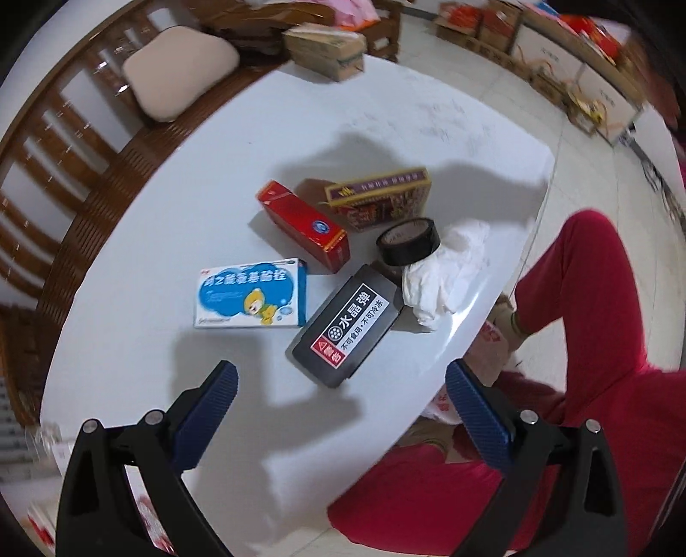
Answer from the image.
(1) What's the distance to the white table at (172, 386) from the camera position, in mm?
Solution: Depth: 233 millimeters.
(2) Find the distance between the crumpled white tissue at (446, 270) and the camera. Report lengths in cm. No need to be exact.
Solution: The camera is 21 centimeters from the crumpled white tissue at (446, 270).
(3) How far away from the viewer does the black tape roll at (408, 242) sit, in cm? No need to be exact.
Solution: I'd estimate 20 centimeters.
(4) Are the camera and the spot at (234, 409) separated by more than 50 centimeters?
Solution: No.
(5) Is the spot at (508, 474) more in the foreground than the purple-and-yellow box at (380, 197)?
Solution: Yes.
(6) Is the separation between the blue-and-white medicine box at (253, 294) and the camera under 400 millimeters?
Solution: Yes.
